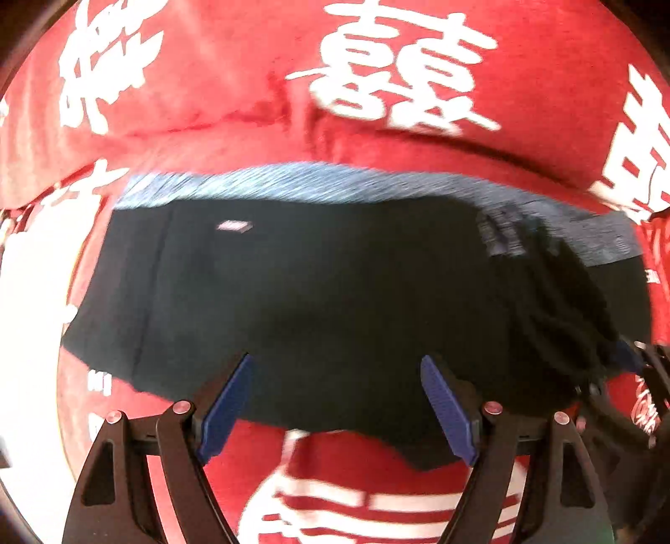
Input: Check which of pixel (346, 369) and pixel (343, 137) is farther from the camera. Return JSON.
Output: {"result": "pixel (343, 137)"}
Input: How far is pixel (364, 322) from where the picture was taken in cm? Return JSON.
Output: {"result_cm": 16.3}
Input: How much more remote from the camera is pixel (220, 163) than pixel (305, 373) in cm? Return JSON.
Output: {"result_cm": 7.5}
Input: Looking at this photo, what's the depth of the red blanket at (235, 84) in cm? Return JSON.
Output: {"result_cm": 15.6}
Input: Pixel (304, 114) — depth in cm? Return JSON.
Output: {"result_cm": 19.2}
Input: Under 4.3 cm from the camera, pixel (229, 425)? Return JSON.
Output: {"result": false}
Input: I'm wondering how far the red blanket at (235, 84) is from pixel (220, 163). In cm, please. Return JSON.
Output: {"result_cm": 9.1}
